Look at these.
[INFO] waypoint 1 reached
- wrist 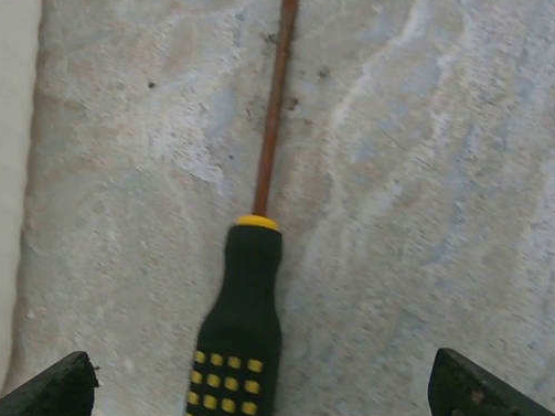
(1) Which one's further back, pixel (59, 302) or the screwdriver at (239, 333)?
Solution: Pixel (59, 302).
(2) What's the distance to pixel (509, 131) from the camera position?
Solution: 14.5 cm.
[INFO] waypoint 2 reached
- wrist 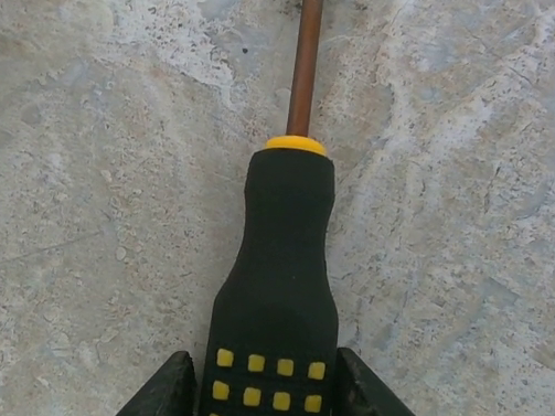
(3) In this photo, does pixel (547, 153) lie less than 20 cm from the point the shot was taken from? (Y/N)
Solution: Y.
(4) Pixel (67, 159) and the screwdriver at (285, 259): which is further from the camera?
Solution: Pixel (67, 159).
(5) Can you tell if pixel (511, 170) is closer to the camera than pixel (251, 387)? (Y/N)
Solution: N.
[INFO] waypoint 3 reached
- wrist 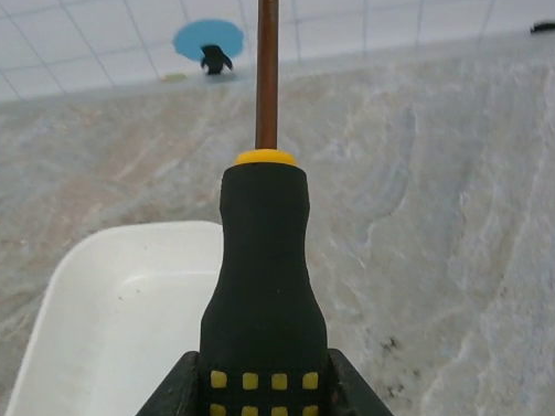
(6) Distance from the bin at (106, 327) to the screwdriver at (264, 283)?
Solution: 33.1 cm.
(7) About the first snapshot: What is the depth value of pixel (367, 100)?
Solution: 15.6 cm.
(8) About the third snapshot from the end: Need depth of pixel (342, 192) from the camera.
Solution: 14.9 cm.
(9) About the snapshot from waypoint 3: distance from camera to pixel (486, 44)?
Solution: 49.3 cm.
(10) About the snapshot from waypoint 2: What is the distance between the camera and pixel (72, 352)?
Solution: 9.8 cm.
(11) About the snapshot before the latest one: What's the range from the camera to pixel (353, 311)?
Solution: 9.9 cm.
